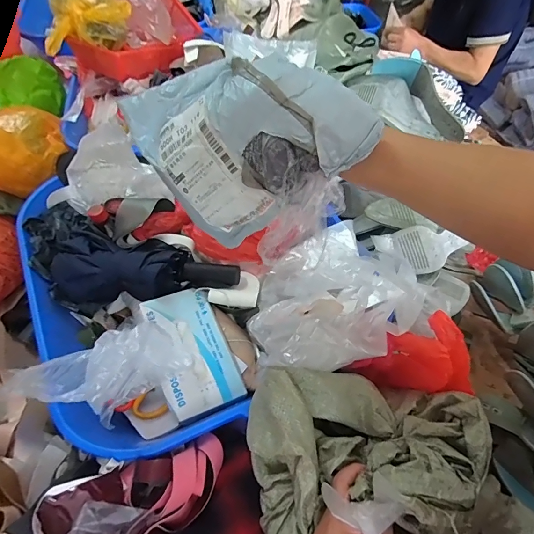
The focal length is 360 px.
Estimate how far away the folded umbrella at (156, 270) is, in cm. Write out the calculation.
Edges: (50, 270), (240, 270)
Physical size ≈ 32.1 cm
Size in pixels = 240 - 50 = 190 px
Depth = focal length · physical size / size in pixels = 360 · 32.1 / 190 = 60.8 cm
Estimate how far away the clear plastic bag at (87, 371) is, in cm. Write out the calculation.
Edges: (24, 397), (176, 329)
Physical size ≈ 22.7 cm
Size in pixels = √((176 - 24)² + (397 - 329)²) = 167 px
Depth = focal length · physical size / size in pixels = 360 · 22.7 / 167 = 48.9 cm
